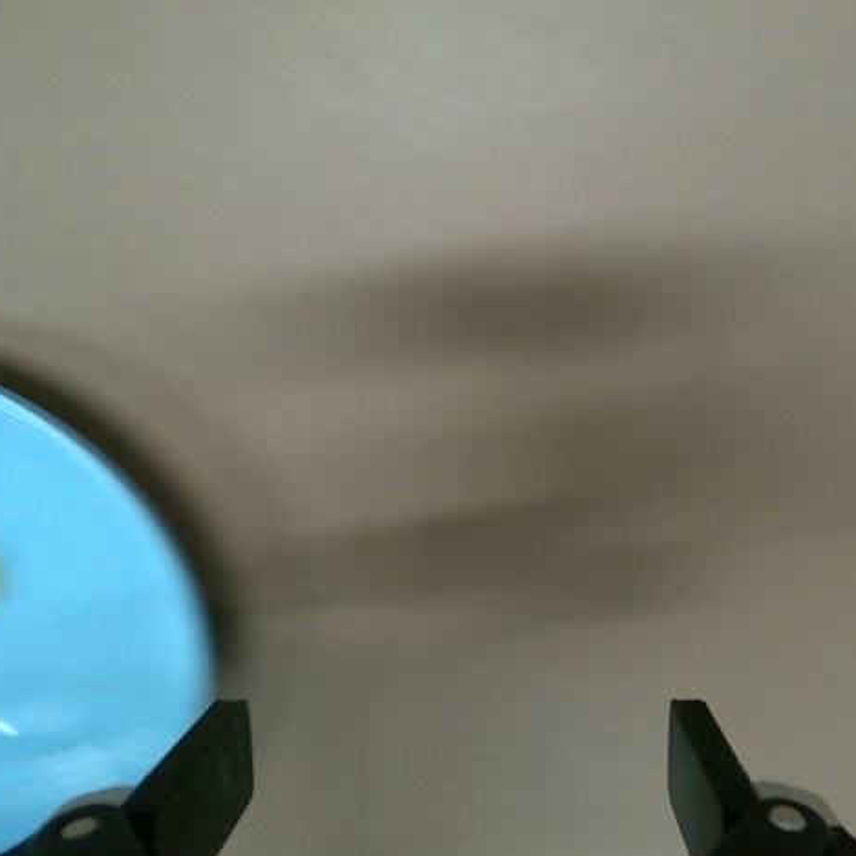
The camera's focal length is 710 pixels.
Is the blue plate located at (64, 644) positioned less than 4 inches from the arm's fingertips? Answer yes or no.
no
